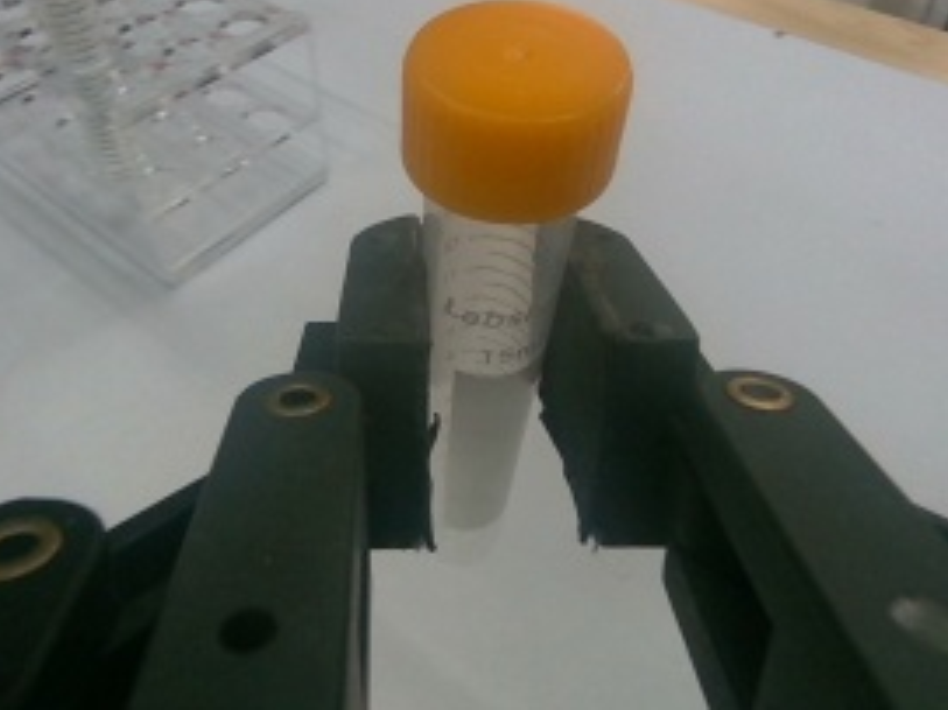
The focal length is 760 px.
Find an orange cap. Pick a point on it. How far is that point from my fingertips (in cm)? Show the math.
Where the fingertips would meet: pixel (489, 334), depth ≈ 11.2 cm
Orange cap: pixel (515, 64), depth ≈ 5.9 cm
Ahead = object depth − fingertip depth = 5.9 − 11.2 = -5.3 cm
Right of the fingertips ≈ -0.2 cm
Down from the fingertips ≈ -2.4 cm
Distance = √(ahead² + right² + down²) = √((-5.3)² + (-0.2)² + (-2.4)²) = 5.8 cm
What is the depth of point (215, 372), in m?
0.248
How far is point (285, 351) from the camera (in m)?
0.254
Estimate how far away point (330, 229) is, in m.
0.294
